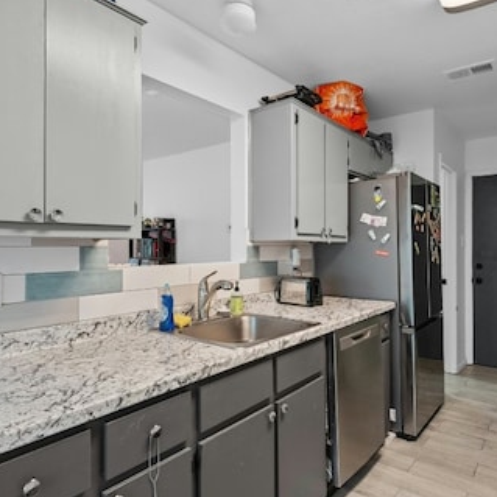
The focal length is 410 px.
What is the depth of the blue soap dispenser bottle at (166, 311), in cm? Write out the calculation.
Edges: (168, 284), (165, 332)
Actual size ≈ 22.2 cm
Size in the image = √((168 - 165)² + (332 - 284)²) = 48 px
Distance = focal length × actual size / size in the image = 410 × 22.2 / 48 = 189.6 cm
